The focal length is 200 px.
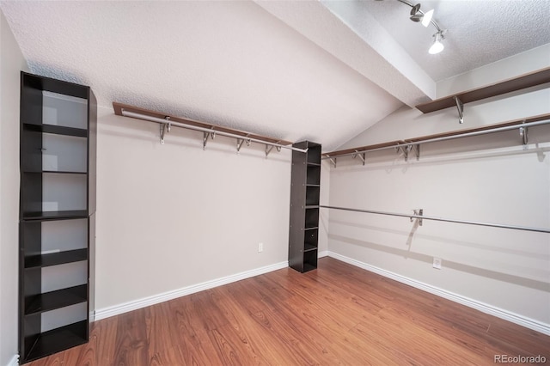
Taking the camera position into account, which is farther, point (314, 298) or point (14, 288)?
point (314, 298)

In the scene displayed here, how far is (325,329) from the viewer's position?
1.72m

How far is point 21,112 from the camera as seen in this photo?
1268 millimetres

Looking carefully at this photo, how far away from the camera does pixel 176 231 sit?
213 centimetres

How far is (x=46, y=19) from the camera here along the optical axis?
3.81 feet

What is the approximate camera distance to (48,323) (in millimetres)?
1562

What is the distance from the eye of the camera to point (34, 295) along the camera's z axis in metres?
1.46

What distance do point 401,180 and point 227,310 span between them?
2.61 metres

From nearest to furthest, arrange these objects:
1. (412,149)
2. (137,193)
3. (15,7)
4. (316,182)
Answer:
1. (15,7)
2. (137,193)
3. (412,149)
4. (316,182)

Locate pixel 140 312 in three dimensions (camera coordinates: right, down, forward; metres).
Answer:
(-1.27, 1.22, 1.89)

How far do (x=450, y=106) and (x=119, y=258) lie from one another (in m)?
3.80

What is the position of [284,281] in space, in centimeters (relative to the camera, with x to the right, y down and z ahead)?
(13, 127, 258)

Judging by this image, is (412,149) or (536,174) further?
(412,149)

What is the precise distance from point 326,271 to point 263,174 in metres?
1.67

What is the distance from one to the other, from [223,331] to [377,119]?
10.4ft

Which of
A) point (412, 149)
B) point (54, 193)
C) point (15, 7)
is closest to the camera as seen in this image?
point (15, 7)

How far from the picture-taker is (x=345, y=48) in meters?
1.48

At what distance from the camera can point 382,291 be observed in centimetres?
238

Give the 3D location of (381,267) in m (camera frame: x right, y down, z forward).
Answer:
(1.51, 1.21, 2.85)

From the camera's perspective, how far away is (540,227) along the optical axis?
1.74 m

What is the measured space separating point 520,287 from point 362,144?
7.21 ft

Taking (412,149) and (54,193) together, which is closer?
(54,193)

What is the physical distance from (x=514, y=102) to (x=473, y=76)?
0.45m
